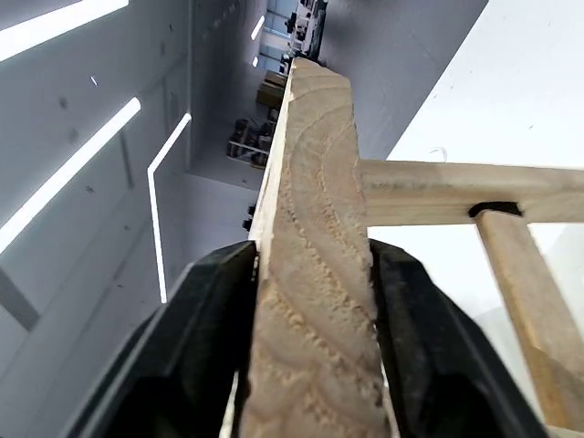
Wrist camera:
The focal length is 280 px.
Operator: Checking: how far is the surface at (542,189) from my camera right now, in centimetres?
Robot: 13.9 centimetres
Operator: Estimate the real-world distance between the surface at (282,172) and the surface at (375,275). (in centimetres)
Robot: 4.5 centimetres
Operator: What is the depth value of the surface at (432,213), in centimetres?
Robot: 13.9 centimetres
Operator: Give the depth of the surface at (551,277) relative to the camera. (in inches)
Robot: 5.0 inches
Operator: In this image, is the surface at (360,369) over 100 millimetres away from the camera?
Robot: no
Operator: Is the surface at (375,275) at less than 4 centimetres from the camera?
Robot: no
